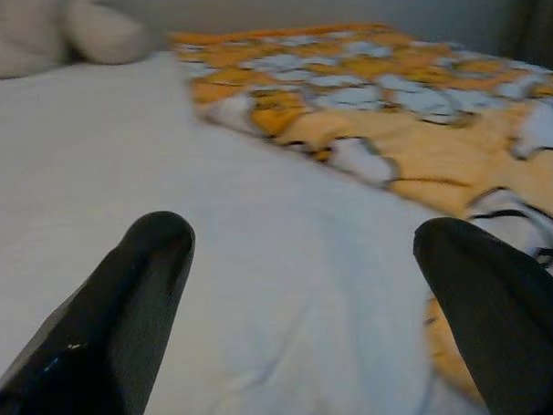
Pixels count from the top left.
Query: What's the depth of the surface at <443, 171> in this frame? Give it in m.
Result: Approximately 0.414 m.
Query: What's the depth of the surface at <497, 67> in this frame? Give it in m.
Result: Approximately 0.829 m.
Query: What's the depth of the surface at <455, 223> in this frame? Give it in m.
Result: Approximately 0.094 m.
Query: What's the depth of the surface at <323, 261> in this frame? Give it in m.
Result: Approximately 0.355 m.
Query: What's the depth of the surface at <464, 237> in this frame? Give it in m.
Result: Approximately 0.086 m.
